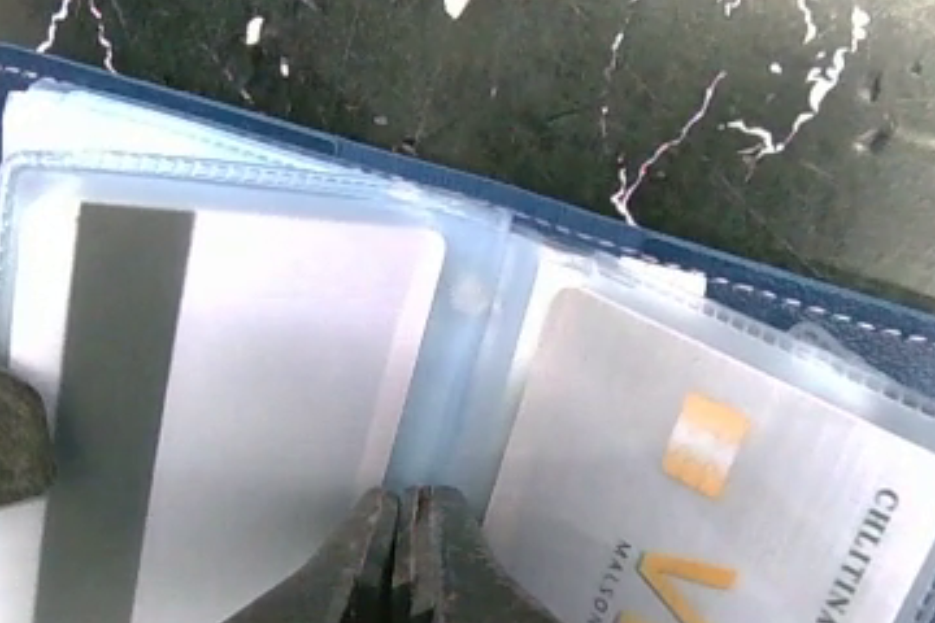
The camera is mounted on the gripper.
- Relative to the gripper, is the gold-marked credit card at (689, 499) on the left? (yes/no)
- no
